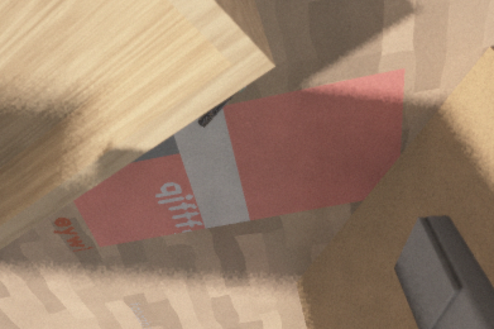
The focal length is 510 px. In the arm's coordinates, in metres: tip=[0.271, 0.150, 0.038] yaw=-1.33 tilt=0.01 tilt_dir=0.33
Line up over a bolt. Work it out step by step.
Bolt: at (215, 111)
Spot straight below the gripper: (163, 78)
Offset right in the picture ≈ 0.015 m
Offset up in the picture ≈ -0.010 m
Picture right, in the arm's axes = (cos(yaw), sin(yaw)) = (cos(-1.33), sin(-1.33)) = (0.238, -0.971)
Picture up, in the arm's axes = (-sin(yaw), cos(yaw)) = (0.971, 0.238)
Move = offset right × picture right + offset up × picture up = 0.015 × (0.238, -0.971) + (-0.010) × (0.971, 0.238) = (-0.006, -0.017) m
Target = tip + move = (0.271, 0.150) + (-0.006, -0.017) = (0.265, 0.133) m
Distance to move = √((-0.006)² + (-0.017)²) = 0.018 m
Lined up before the move (within 0.02 m)? 0.018 < 0.02, so yes
